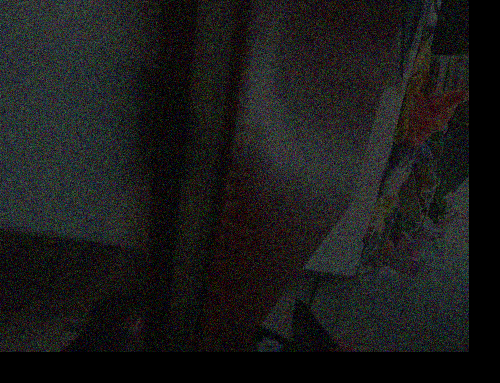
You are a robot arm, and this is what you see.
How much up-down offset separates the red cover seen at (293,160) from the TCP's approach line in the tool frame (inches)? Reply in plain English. Go 1.3in up.
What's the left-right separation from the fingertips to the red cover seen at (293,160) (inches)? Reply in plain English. 1.0in right, approximately.
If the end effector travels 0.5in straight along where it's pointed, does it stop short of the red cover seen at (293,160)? Yes.
